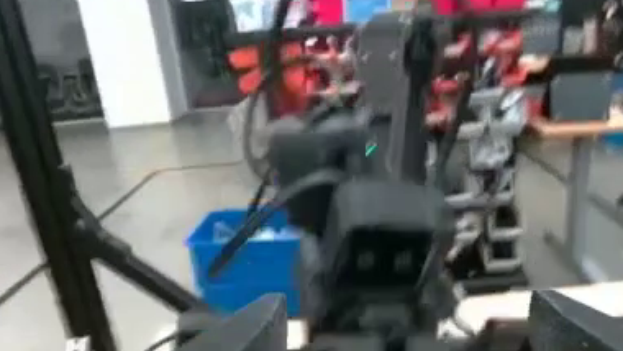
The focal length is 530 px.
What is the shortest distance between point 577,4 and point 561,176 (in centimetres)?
173.3

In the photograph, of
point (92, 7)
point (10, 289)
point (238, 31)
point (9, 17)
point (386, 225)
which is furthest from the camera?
point (92, 7)

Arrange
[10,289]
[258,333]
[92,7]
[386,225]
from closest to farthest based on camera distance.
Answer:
[258,333] → [386,225] → [10,289] → [92,7]

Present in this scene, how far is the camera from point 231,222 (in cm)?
266.8

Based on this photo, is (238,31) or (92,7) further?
(92,7)

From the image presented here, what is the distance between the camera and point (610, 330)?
0.256ft

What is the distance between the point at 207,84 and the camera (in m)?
5.95

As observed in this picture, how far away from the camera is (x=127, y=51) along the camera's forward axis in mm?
5830

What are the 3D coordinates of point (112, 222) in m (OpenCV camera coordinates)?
(-1.378, 0.334, 3.798)

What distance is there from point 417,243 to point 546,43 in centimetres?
493.9

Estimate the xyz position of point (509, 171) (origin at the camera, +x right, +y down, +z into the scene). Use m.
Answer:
(0.832, -0.017, 2.177)

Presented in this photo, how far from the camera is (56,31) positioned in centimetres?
586.5

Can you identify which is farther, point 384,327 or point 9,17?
point 9,17

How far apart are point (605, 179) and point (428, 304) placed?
392.5cm

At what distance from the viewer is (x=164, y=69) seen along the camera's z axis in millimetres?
5939

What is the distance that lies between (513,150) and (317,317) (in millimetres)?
2112

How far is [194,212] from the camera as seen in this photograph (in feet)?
12.59

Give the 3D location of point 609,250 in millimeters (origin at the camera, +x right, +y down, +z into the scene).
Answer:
(1575, 391, 2657)

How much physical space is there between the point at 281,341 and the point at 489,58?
2164 mm

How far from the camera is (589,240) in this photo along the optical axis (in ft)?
9.16

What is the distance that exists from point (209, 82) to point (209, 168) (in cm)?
136.6

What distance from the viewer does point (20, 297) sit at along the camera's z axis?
283.1 cm

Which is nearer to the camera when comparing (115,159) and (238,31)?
(238,31)
